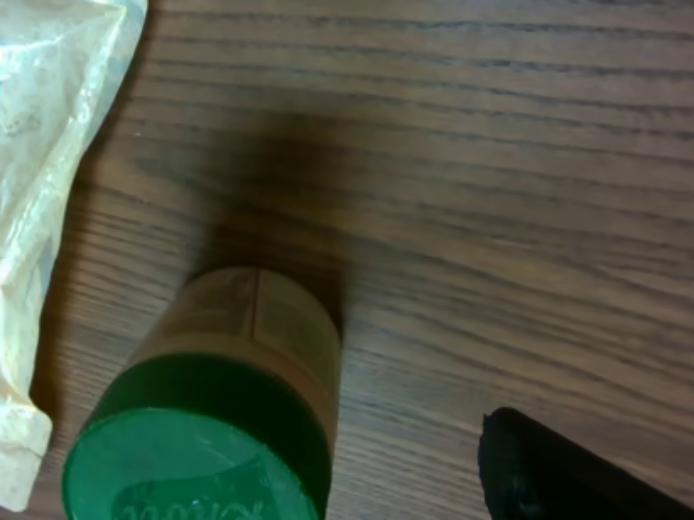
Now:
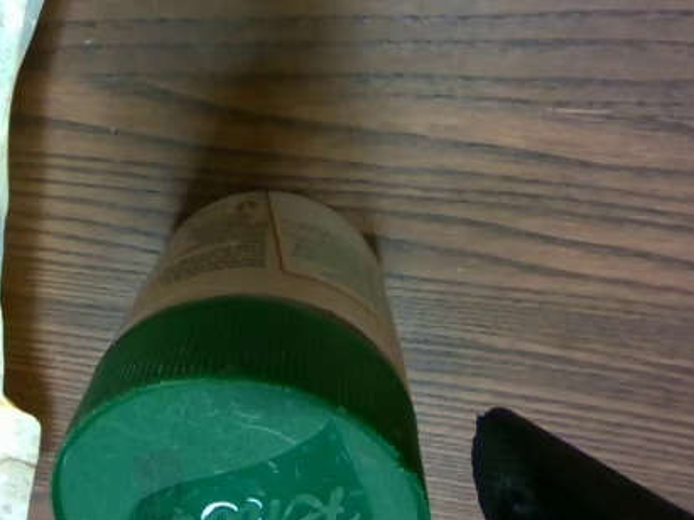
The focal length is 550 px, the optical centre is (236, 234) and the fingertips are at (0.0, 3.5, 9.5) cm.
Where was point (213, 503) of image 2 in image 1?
[172, 500]
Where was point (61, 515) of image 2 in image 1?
[66, 493]
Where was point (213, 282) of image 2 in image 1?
[199, 341]
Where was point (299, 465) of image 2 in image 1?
[234, 481]
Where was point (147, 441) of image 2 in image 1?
[133, 449]
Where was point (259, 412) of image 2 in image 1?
[211, 439]
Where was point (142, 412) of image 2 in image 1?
[133, 427]
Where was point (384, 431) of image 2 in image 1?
[293, 465]
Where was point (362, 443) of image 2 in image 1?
[277, 471]
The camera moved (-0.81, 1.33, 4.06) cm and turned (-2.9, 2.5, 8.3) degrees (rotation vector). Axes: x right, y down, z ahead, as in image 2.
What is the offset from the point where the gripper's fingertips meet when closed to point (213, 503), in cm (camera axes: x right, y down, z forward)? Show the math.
Same point in image 1: (172, 500)
Lens distortion: small
Corrected for the turn = (172, 500) rotated by (2.9, -2.5, -8.3) degrees = (186, 476)
Shift in x = 186 − 213 = -27 px
Pixels from centre = 186 − 236 = -50 px
Depth = (focal length × move right − pixels from centre × move ahead) ÷ shift = (550 × (-0.81) − (-50) × 4.06) ÷ (-27) = (-445.5 − (-203)) ÷ (-27) = -242.5 ÷ (-27) = 9.0 cm
Right of the camera = (x − centre x) × depth ÷ focal length = (213 − 236) × 9.0 ÷ 550 = -0.4 cm
Down from the camera = (y − centre y) × depth ÷ focal length = (503 − 234) × 9.0 ÷ 550 = 4.4 cm
Offset = (right, down, depth) − fingertips = (-0.4, 4.4, 9.0) − (0.0, 3.5, 9.5) = (-0.4, 0.9, -0.5) cm
Would closing now pinch that exact spot? yes
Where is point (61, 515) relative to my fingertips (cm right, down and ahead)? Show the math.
Same point in image 1: (66, 493)
Lens distortion: small
Corrected for the turn = (66, 493) rotated by (2.9, -2.5, -8.3) degrees = (81, 486)
Shift in y = 486 − 515 = -29 px
Pixels from centre = 486 − 234 = 252 px
Depth = (focal length × move down − pixels from centre × move ahead) ÷ shift = (550 × 1.33 − 252 × 4.06) ÷ (-29) = (731.5 − 1023.12) ÷ (-29) = -291.62 ÷ (-29) = 10.1 cm
Right of the camera = (x − centre x) × depth ÷ focal length = (61 − 236) × 10.1 ÷ 550 = -3.2 cm
Down from the camera = (y − centre y) × depth ÷ focal length = (515 − 234) × 10.1 ÷ 550 = 5.2 cm
Offset = (right, down, depth) − fingertips = (-3.2, 5.2, 10.1) − (0.0, 3.5, 9.5) = (-3.2, 1.7, 0.6) cm
Would closing now pinch that exact spot? maybe
